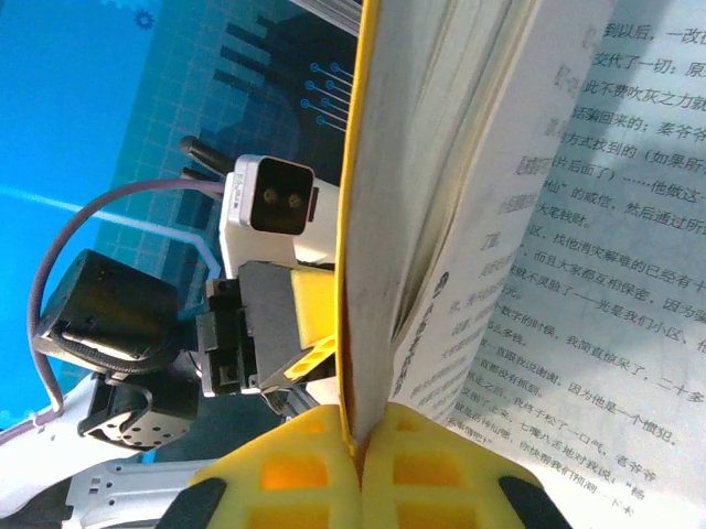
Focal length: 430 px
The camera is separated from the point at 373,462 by 0.067 m.
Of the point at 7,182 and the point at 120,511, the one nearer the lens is the point at 120,511.
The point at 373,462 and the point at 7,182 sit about 0.795 m from each other.
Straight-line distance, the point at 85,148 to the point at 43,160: 0.061 m.
